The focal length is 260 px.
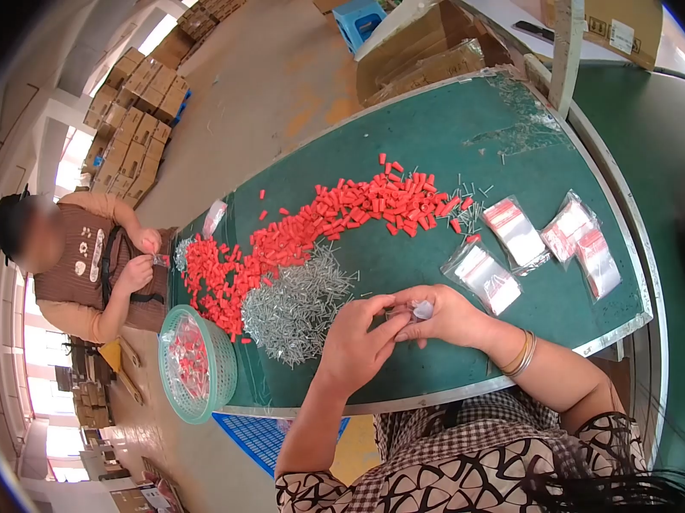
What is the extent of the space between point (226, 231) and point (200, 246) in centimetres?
10.9

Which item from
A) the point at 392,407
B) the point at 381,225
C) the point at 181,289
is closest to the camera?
the point at 392,407

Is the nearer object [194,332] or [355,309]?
[355,309]

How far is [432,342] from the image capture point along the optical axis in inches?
13.80

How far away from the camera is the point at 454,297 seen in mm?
283

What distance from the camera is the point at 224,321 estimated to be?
544 mm

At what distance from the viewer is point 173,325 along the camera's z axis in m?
0.549

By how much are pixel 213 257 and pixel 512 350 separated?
2.201 feet

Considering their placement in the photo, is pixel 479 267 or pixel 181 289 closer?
pixel 479 267

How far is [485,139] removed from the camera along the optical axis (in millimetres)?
387

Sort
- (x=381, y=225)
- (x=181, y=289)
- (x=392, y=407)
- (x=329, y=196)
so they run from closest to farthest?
(x=392, y=407), (x=381, y=225), (x=329, y=196), (x=181, y=289)

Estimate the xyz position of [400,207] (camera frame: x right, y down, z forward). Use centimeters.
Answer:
(9.4, -8.1, 41.5)

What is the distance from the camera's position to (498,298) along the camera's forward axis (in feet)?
1.034

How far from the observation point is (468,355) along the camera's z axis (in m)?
0.322

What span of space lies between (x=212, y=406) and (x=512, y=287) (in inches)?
22.36

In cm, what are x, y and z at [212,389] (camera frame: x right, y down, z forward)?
(-25.2, 24.8, 41.0)

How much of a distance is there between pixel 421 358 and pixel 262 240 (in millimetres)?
395

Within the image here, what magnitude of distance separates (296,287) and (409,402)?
276 mm

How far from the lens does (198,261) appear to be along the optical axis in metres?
0.663

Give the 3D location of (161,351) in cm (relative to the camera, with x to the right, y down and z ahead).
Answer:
(-48.5, 24.2, 54.3)

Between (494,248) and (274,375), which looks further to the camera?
(274,375)

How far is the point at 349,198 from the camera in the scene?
18.25 inches

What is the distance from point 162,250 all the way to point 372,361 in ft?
2.946
